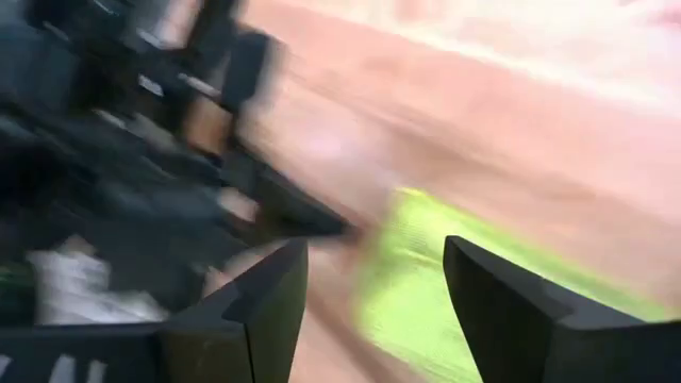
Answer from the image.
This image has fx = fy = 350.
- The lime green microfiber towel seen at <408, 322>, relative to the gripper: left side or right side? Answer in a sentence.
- To center on the lime green microfiber towel seen at <408, 322>, the arm must translate right.
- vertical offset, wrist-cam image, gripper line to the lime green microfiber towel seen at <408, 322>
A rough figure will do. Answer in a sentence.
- In gripper coordinates, the vertical delta from the gripper's pointing axis to the lime green microfiber towel seen at <408, 322> is 10 cm down.
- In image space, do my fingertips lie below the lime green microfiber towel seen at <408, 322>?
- No.
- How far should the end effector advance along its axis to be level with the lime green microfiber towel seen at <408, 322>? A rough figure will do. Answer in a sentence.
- Projected onto the approach axis, the distance from the fingertips to the lime green microfiber towel seen at <408, 322> comes to 9 cm.
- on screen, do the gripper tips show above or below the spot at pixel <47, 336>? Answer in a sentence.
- The gripper tips appear above the spot at pixel <47, 336> in the picture.
